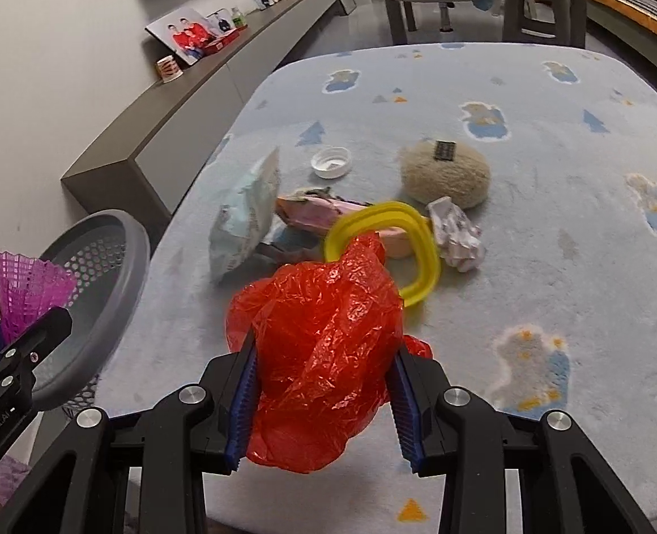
<question>Check: the spot at pixel (x=396, y=186) nearer than 30 inches to camera? (yes/no)</question>
<answer>yes</answer>
<question>Find the real distance, not the image one, between the spot at pixel (x=545, y=273) and the spot at pixel (x=255, y=430). Give it in inches.</question>
<answer>8.6</answer>
<question>At what distance from the camera does the spot at pixel (x=137, y=275) appear in inches?</question>
<answer>11.7</answer>
<question>Tell me the distance from the viewpoint to the spot at pixel (x=469, y=203). Give it in inches.</question>
<answer>10.0</answer>
<question>How far away from the viewer does the spot at pixel (x=545, y=273) sit in inches?</question>
<answer>8.5</answer>
